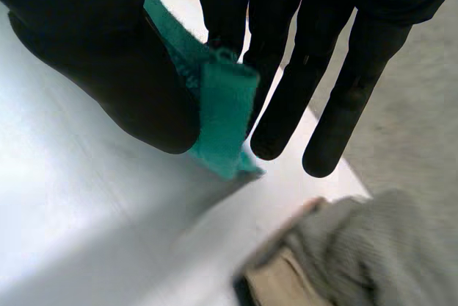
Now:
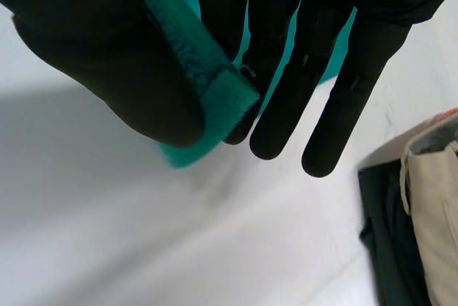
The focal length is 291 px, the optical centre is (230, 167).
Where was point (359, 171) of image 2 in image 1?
[234, 284]
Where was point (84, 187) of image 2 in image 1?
out of view
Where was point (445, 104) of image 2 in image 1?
[310, 195]
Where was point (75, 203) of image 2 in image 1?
out of view
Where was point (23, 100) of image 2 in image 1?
out of view
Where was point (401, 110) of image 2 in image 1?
[267, 215]
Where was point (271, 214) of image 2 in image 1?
out of view
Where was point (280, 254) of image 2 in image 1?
out of view
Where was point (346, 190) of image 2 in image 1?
out of view
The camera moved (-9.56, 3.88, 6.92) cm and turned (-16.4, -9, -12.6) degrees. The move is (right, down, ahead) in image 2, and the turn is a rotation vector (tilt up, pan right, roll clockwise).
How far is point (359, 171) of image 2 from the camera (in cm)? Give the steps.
In image 1: (234, 284)
Lens distortion: small
Corrected for the turn = (234, 284) rotated by (16.4, 9, 12.6) degrees = (263, 199)
Shift in x = 263 - 359 = -96 px
Pixels from centre = 263 - 230 = 33 px
Depth = (focal length · move right - pixels from centre · move ahead) / shift = (291 · (-9.56) - 33 · 6.92) / (-96) = (-2781.96 - 228.36) / (-96) = -3010.32 / (-96) = 31.4 cm
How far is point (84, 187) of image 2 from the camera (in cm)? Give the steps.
In image 1: out of view, so can't triangulate
Depth ≈ 17.7 cm
